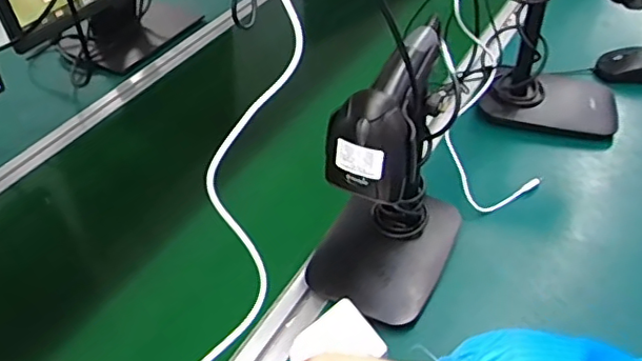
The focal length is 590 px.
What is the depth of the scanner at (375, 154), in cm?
54.0
